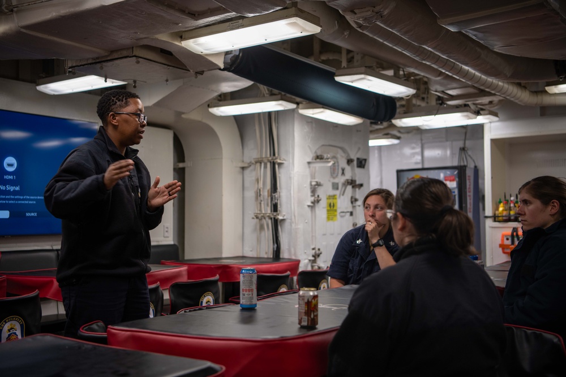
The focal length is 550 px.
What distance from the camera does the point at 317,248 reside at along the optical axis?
24.2 feet

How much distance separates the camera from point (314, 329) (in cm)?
202

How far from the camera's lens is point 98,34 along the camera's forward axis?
3.50 metres

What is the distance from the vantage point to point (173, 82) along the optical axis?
5648mm

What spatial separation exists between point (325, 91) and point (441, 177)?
4707 millimetres

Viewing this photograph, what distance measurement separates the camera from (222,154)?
7.27 metres

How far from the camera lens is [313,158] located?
750cm

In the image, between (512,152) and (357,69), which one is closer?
(357,69)

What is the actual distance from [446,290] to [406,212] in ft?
0.95

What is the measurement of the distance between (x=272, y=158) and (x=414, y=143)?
4.60m

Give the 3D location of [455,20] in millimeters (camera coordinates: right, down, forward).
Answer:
(1025, -996, 3256)

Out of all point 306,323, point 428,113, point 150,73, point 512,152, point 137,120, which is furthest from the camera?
point 512,152

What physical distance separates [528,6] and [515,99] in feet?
12.3

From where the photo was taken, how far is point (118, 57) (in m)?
3.98

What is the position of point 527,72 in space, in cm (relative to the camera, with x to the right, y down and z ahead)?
(230, -109, 516)

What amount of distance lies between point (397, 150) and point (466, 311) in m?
9.66

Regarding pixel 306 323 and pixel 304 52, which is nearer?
pixel 306 323

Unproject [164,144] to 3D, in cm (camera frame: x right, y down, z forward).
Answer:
(-149, -56, 691)

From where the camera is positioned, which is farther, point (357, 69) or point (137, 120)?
point (357, 69)

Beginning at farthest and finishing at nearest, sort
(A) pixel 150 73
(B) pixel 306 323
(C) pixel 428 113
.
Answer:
(C) pixel 428 113 > (A) pixel 150 73 > (B) pixel 306 323

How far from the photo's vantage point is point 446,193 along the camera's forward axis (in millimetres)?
1819

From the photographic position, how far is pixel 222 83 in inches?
223

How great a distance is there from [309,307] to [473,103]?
18.5 ft
